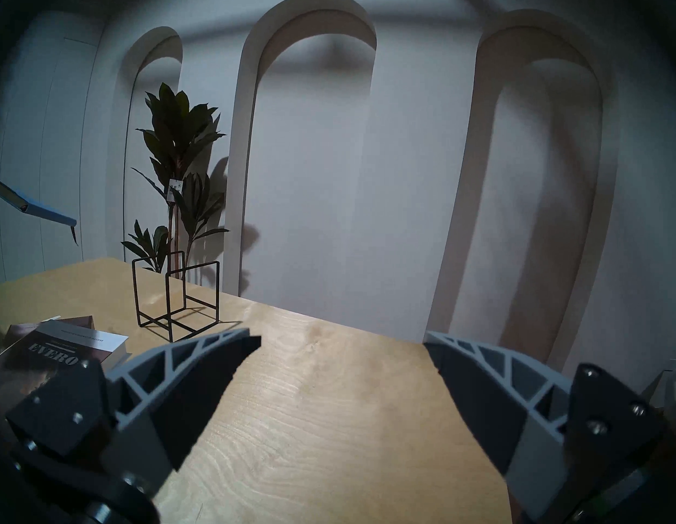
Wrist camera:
Distance from camera to the surface at (333,421): does it exceed 22 in?

no

Tell me the distance between the surface at (379,397) and the surface at (563,125). Measure in inches. Tell me briefly.

They're about 66 in apart.

Relative to the camera, is the surface at (556,383) nearer than the surface at (467,476)?

yes

Camera distance of the surface at (480,303) (inches)? Tell me briefly.

58 in.

